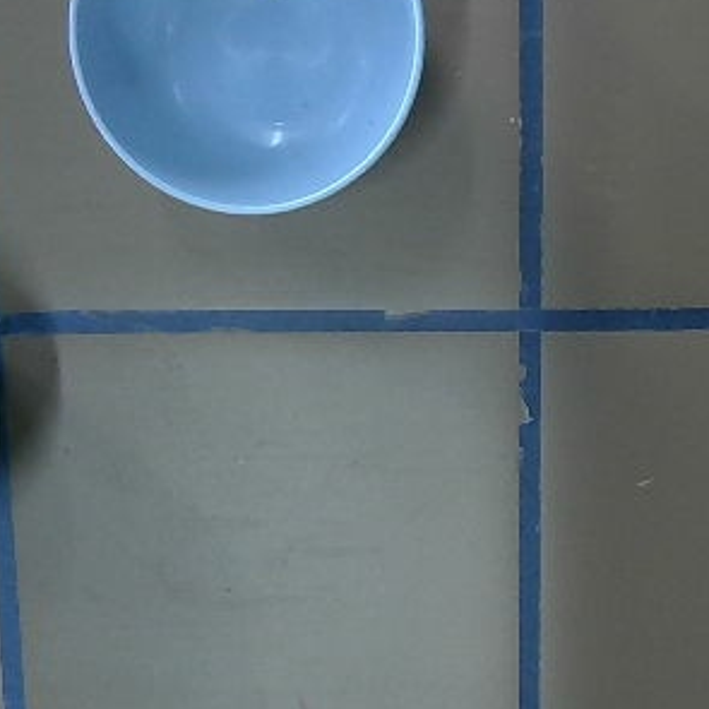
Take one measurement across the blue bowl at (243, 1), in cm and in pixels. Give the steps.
Real span ≈ 13.3 cm
Edges: (70, 30), (421, 30)
Span in the image = 421 − 70 = 351 px
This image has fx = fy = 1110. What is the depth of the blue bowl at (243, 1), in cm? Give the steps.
Distance = focal length × real span / span in the image = 1110 × 13.3 / 351 = 42.1 cm
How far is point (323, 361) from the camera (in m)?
0.50
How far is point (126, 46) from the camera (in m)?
0.44
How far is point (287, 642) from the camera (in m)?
0.52
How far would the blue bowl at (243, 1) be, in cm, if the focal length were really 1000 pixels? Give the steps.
Distance = focal length × real span / span in the image = 1000 × 13.3 / 351 = 37.9 cm
